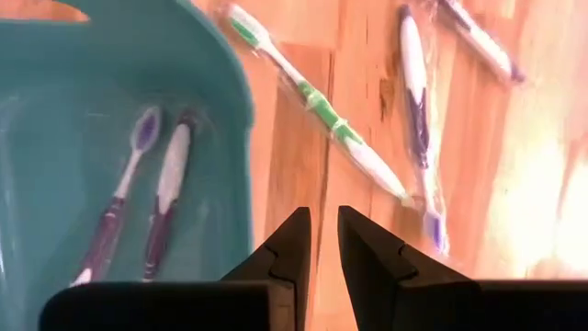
Prompt: Taking image rows numbered from the bottom, is the row of the handle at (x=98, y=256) minus the row of the white-and-purple toothbrush at (x=145, y=131) positive or negative?
Response: negative

Prompt: Trimming the image upward from its lower edge, which of the handle or the white-and-purple toothbrush at (x=145, y=131) is the first to be trimmed off?
Response: the handle

Prompt: Were the handle exchanged with an item placed at the very middle of the picture, in which direction, right or left, would the item be carried?
Response: left

Prompt: Would the handle get closer to the centre if the camera's view shifted right?
Response: no

Prompt: Exchanging the green-and-white toothbrush at (x=250, y=28) with the white-and-purple toothbrush at (x=145, y=131), does the green-and-white toothbrush at (x=250, y=28) travel toward the image's left or right side?
Response: left

Prompt: Should a gripper that must stay clear of the green-and-white toothbrush at (x=250, y=28) avoid moving left from the white-and-purple toothbrush at (x=145, y=131), as seen by the camera?
Response: no

